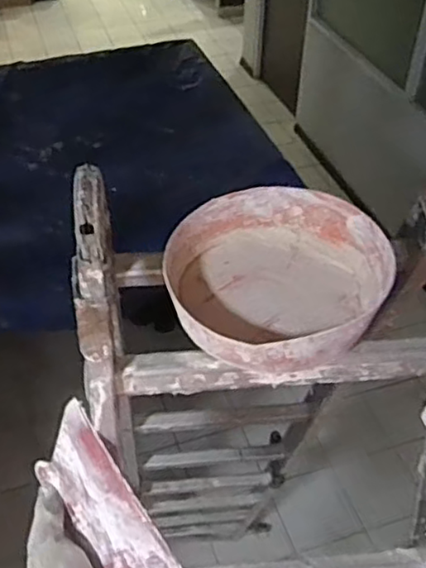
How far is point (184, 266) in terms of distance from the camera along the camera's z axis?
0.67 meters

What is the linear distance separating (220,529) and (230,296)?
1829 millimetres

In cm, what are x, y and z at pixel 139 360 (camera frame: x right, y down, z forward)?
(-6.8, 6.9, 60.5)

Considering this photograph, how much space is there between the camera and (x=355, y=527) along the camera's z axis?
104.04 inches

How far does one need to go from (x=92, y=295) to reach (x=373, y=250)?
0.28 m

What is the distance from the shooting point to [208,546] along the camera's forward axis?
2.47 metres

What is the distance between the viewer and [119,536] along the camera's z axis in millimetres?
605

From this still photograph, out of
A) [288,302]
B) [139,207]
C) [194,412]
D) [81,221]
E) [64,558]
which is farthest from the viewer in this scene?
[139,207]

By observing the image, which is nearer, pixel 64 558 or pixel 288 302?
pixel 64 558

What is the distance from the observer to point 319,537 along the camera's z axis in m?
2.62

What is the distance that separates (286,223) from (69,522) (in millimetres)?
375

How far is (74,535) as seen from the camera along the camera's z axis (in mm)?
642

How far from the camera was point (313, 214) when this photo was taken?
69.8 cm

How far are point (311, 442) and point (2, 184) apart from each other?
65.26 inches

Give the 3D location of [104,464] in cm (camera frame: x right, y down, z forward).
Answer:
(-9.8, 16.1, 59.6)

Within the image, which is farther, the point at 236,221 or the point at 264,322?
the point at 236,221

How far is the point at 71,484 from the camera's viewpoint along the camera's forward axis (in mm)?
636

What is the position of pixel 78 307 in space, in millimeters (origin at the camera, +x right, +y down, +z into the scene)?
(-111, 19, 540)

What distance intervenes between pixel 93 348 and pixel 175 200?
2.24 metres

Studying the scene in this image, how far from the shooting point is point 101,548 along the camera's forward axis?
24.71 inches

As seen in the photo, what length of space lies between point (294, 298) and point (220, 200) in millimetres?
127

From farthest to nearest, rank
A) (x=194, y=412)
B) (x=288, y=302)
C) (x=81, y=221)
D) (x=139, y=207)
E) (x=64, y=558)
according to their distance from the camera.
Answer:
(x=139, y=207) → (x=194, y=412) → (x=288, y=302) → (x=64, y=558) → (x=81, y=221)

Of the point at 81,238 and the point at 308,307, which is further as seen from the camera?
the point at 308,307
